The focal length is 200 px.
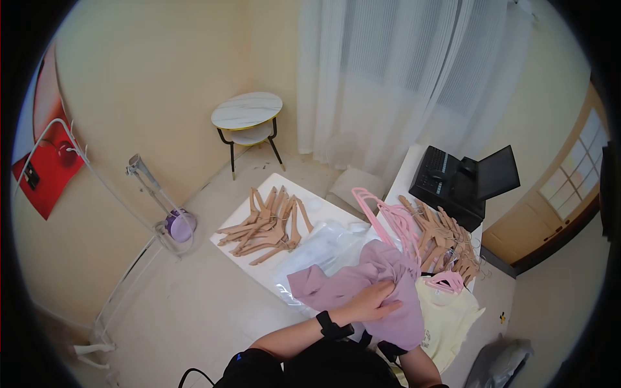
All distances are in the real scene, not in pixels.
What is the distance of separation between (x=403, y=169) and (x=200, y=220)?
4.933 feet

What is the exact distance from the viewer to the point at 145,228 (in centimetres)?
116.6

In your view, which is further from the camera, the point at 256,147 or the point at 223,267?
the point at 256,147

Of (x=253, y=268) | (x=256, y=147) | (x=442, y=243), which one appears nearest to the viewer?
(x=442, y=243)

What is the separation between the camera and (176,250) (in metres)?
1.206

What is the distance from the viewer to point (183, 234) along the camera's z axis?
1.232m

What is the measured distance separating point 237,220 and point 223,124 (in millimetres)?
786

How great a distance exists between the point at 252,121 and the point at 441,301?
148.0 centimetres

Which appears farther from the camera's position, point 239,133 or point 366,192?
point 239,133

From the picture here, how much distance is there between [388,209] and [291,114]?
133.4 cm

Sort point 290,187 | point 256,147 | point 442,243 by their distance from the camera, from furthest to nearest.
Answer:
point 256,147 → point 290,187 → point 442,243

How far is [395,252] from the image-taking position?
45.1 cm

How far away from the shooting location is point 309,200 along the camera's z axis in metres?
0.929

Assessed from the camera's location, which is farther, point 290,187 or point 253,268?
point 290,187

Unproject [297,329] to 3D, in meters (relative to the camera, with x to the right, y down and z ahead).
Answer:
(-0.032, 0.282, 0.336)

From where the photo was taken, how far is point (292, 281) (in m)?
0.680

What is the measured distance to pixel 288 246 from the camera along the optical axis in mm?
794

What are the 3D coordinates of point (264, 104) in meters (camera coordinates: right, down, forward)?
(-0.352, -0.633, 1.315)

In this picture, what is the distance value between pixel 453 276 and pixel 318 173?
4.346ft

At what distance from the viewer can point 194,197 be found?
1517mm

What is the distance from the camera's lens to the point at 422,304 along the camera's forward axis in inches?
22.54

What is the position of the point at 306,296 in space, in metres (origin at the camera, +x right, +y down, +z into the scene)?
(-0.026, 0.381, 0.647)

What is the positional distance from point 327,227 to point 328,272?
18.6 centimetres
